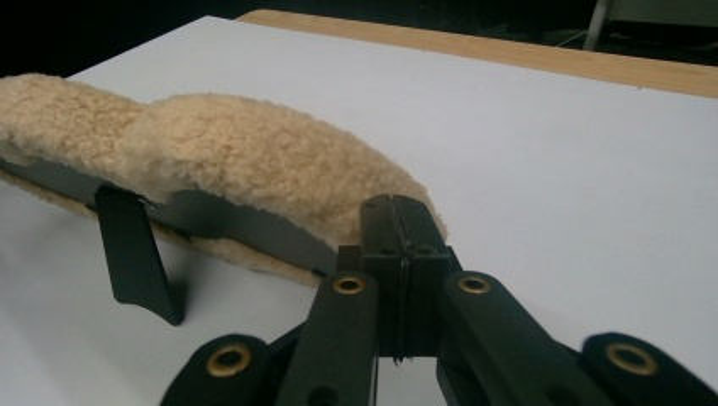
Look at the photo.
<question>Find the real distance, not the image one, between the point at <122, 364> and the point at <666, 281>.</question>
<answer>about 0.280 m</answer>
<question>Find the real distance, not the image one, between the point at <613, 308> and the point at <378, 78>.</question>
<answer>about 0.284 m</answer>
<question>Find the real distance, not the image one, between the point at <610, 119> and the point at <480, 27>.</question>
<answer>about 1.781 m</answer>
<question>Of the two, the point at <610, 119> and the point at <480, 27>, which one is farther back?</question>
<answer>the point at <480, 27></answer>
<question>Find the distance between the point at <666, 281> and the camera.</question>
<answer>about 0.184 m</answer>
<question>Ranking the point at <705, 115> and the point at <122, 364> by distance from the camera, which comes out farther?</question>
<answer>the point at <705, 115></answer>
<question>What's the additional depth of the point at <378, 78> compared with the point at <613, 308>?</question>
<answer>about 0.196 m</answer>
